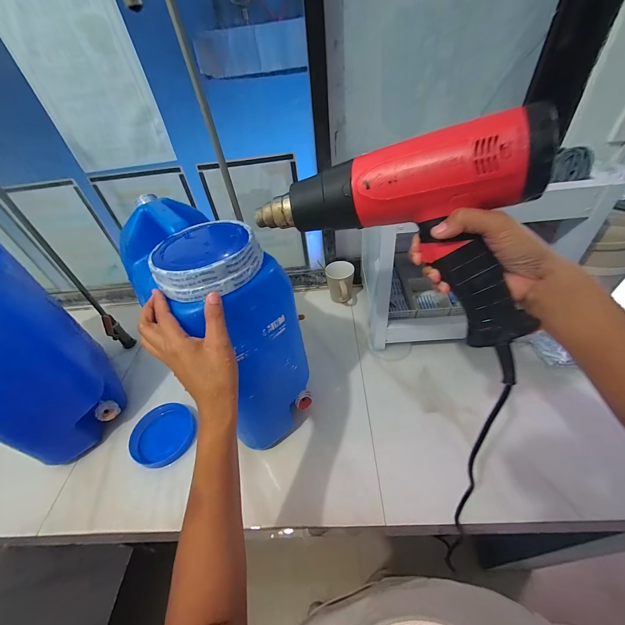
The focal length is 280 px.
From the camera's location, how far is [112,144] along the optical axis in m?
0.622

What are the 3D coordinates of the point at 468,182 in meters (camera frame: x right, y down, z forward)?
(0.122, -0.102, 0.219)

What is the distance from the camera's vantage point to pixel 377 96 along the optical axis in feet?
1.970

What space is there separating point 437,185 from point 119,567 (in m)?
1.231

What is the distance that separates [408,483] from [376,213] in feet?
1.525

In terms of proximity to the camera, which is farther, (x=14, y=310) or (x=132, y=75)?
(x=132, y=75)

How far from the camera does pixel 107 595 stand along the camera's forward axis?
2.538 ft

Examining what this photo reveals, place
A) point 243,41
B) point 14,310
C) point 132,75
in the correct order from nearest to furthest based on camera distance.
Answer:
point 14,310, point 132,75, point 243,41

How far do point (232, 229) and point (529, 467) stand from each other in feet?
1.943

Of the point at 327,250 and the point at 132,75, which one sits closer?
the point at 132,75

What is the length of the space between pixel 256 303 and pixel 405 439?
1.327 ft

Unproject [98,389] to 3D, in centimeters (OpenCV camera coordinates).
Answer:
(-42.3, 15.2, 55.5)

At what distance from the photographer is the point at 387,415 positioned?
22.43 inches

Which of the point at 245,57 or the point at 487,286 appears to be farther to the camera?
the point at 245,57

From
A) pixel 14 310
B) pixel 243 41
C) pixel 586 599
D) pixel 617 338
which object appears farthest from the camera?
pixel 243 41

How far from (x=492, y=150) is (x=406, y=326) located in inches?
17.80

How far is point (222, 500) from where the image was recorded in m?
0.278

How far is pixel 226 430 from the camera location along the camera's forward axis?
0.282 metres

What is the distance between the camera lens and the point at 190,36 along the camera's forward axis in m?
1.459

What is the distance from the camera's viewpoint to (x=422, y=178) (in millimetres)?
231

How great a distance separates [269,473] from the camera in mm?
516

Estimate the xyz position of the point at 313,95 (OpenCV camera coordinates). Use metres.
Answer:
(0.001, -0.428, 0.552)

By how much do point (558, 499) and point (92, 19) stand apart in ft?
3.605
